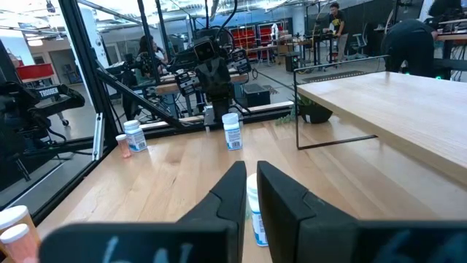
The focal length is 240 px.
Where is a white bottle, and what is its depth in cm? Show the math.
Location: (230, 117)
Edges: (229, 113), (235, 149)
Size in pixels = √((235 − 229)² + (149 − 113)²) = 36 px
Actual size ≈ 8.9 cm
Depth = focal length × actual size ÷ size in pixels = 240 × 8.9 ÷ 36 = 59.3 cm
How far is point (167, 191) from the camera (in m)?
0.439
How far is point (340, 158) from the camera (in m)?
0.457
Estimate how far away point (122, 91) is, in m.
0.754
